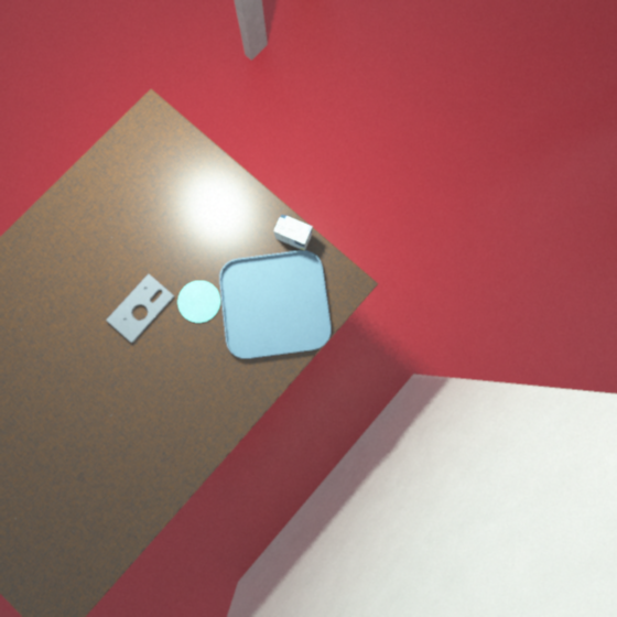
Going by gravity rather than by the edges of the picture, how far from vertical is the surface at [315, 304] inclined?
90°
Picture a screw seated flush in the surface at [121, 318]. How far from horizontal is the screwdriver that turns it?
89°
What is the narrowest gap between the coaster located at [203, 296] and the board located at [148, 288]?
11 mm
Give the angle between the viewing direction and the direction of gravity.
8°
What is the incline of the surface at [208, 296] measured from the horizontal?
0°
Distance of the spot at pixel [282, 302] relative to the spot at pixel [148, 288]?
316 mm
